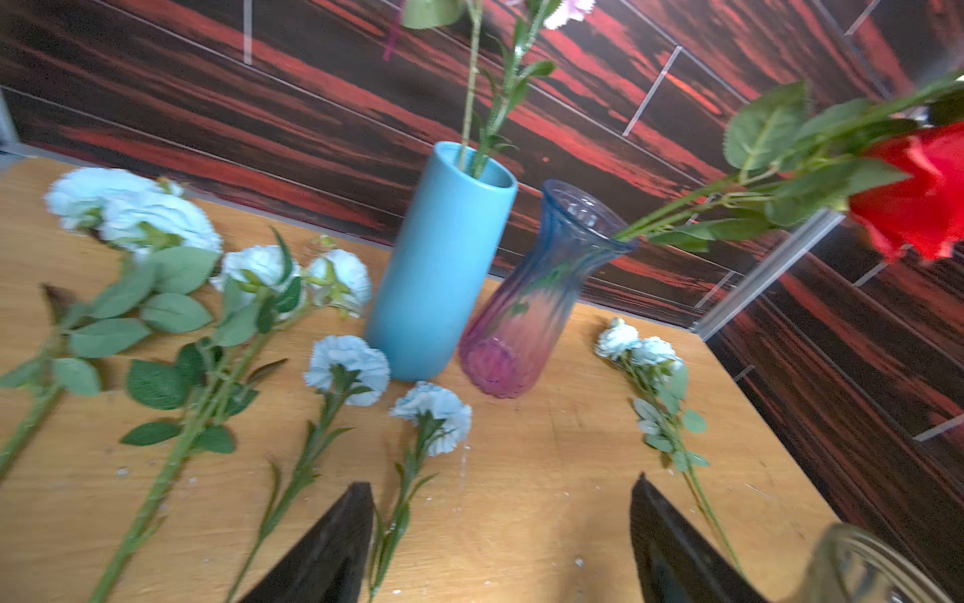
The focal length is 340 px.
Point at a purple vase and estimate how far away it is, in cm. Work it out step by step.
Position in the image: (510, 337)
Edge pixels: (469, 377), (600, 202)
Apparent size = √((600 − 469)² + (377 − 202)²) = 219 px
Real size ≈ 22.4 cm
Distance = focal length × real size ÷ apparent size = 340 × 22.4 ÷ 219 = 34.8 cm
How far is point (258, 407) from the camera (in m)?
0.276
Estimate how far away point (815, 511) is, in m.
0.526
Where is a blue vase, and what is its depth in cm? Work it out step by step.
Position in the image: (443, 254)
Edge pixels: (394, 248), (483, 283)
Apparent size = √((483 − 394)² + (283 − 248)²) = 96 px
Real size ≈ 8.2 cm
Distance = focal length × real size ÷ apparent size = 340 × 8.2 ÷ 96 = 29.0 cm
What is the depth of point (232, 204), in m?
0.423
